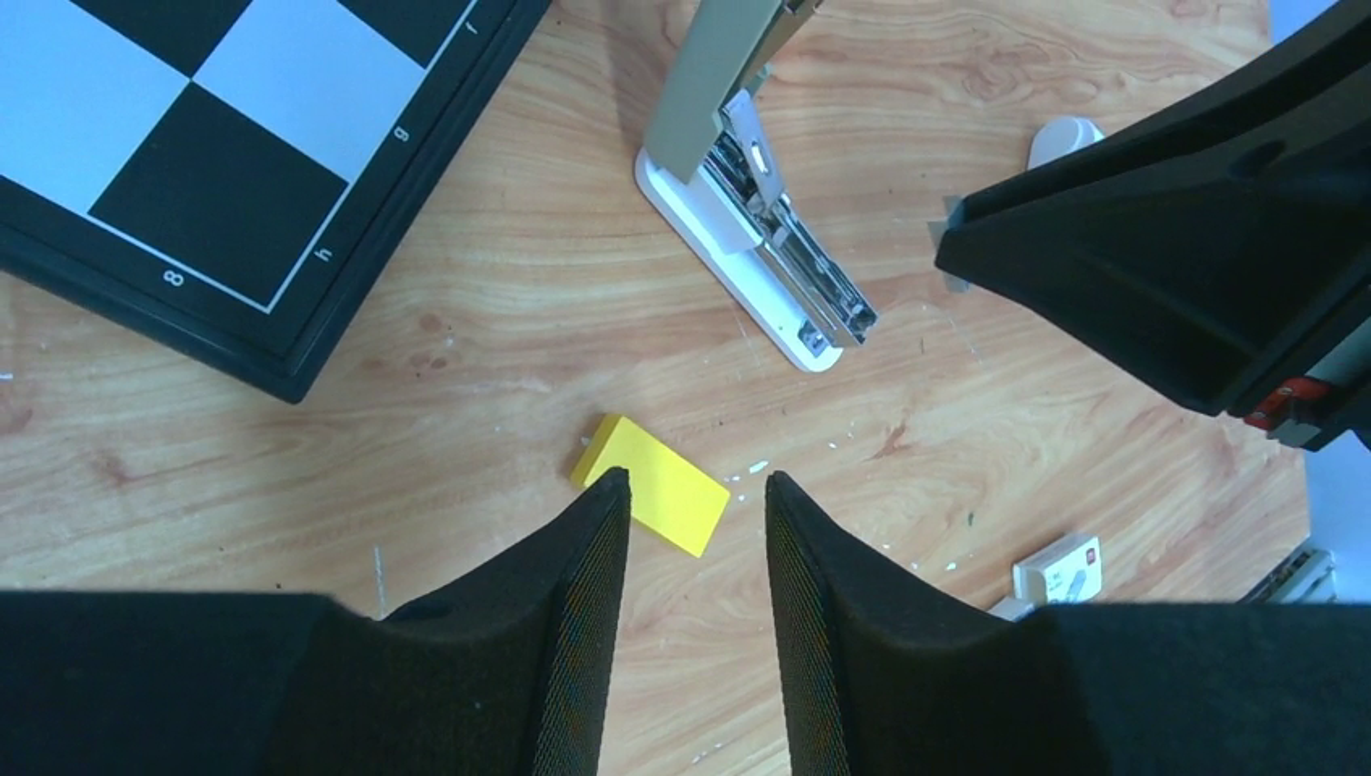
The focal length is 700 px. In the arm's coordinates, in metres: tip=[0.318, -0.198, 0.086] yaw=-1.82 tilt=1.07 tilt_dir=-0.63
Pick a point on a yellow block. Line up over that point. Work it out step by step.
Yellow block: at (678, 493)
Where the gripper would land: (554, 470)
Error right in the image ≈ 0.039 m
Error up in the image ≈ -0.007 m
Image right, in the arm's axes = (cos(yaw), sin(yaw)) = (cos(-1.82), sin(-1.82)) = (-0.247, -0.969)
Image up, in the arm's axes = (-sin(yaw), cos(yaw)) = (0.969, -0.247)
Move = error right · image right + error up · image up = 0.039 · (-0.247, -0.969) + (-0.007) · (0.969, -0.247) = (-0.016, -0.036) m
New position = tip + move = (0.318, -0.198) + (-0.016, -0.036) = (0.302, -0.234) m
Length of the move = √((-0.016)² + (-0.036)²) = 0.039 m
Lined up before moving (within 0.02 m)? 0.039 ≥ 0.02, so no
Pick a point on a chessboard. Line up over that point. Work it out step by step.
Chessboard: at (235, 130)
Where the gripper would land: (554, 470)
Error right in the image ≈ -0.087 m
Error up in the image ≈ 0.074 m
Image right, in the arm's axes = (cos(yaw), sin(yaw)) = (cos(-1.82), sin(-1.82)) = (-0.247, -0.969)
Image up, in the arm's axes = (-sin(yaw), cos(yaw)) = (0.969, -0.247)
Move = error right · image right + error up · image up = -0.087 · (-0.247, -0.969) + 0.074 · (0.969, -0.247) = (0.093, 0.066) m
New position = tip + move = (0.318, -0.198) + (0.093, 0.066) = (0.411, -0.132) m
Length of the move = √(0.093² + 0.066²) = 0.114 m
Lined up before moving (within 0.02 m)? 0.114 ≥ 0.02, so no
